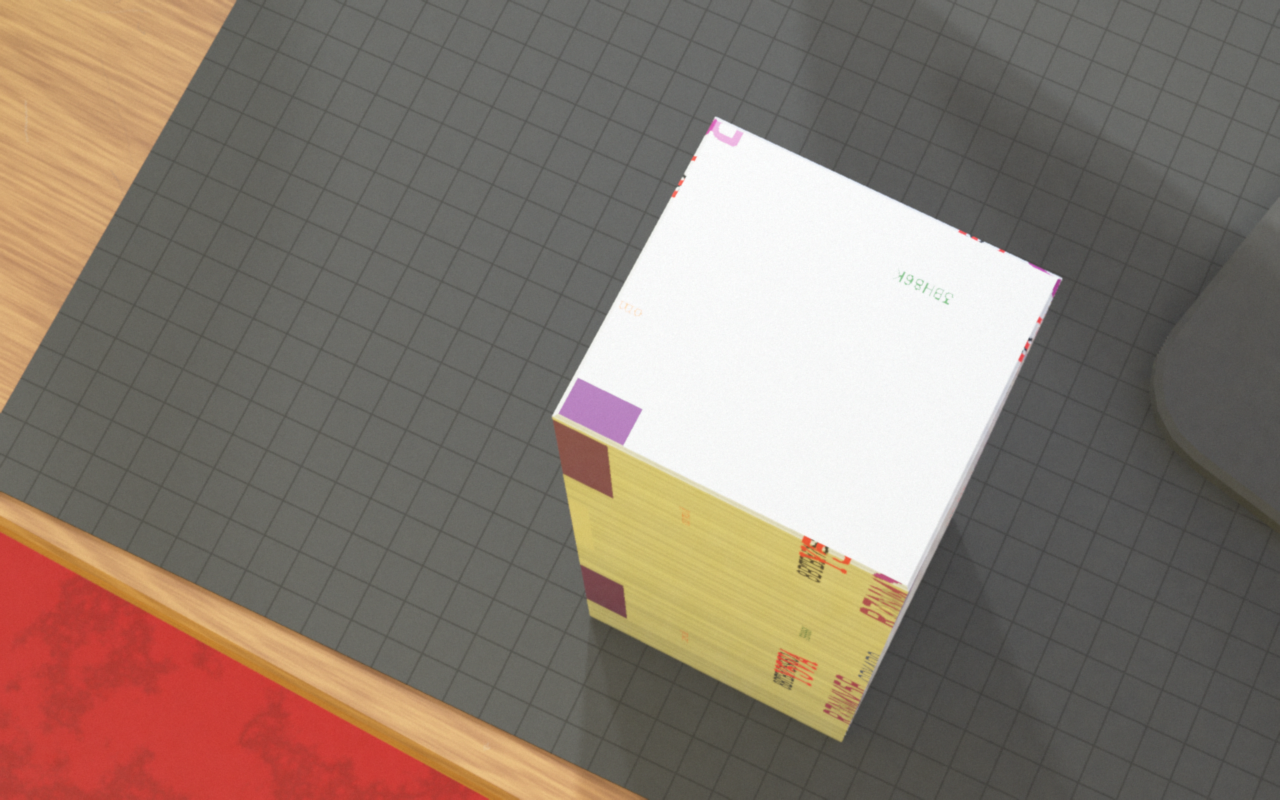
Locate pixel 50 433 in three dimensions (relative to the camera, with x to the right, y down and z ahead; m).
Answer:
(-0.159, 0.009, 0.633)

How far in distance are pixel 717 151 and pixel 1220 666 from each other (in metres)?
0.240

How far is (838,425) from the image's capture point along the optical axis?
434mm

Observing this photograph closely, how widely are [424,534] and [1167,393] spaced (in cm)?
20.0

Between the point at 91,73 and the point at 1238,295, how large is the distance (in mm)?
325

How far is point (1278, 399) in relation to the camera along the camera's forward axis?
2.033 ft

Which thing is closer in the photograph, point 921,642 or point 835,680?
point 835,680

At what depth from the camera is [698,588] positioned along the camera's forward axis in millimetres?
515

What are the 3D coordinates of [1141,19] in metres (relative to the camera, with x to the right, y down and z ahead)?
(0.142, -0.107, 0.662)

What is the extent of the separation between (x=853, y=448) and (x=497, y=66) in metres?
0.263

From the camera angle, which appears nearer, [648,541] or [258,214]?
[648,541]

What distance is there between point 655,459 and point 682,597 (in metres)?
0.106

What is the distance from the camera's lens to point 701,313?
1.447 ft

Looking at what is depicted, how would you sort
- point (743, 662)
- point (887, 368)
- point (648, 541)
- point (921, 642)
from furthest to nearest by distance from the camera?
point (921, 642)
point (743, 662)
point (648, 541)
point (887, 368)

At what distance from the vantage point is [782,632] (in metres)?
0.514

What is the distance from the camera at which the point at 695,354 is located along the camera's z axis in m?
0.439

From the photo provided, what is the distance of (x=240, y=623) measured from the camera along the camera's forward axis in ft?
2.032

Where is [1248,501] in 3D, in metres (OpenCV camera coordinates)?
(0.159, 0.027, 0.614)

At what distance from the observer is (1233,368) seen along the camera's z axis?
0.622m

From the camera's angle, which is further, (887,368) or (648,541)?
(648,541)

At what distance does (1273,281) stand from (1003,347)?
21.8cm

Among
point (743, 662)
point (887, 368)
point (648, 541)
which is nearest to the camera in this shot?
point (887, 368)

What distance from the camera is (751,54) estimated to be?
66.1cm
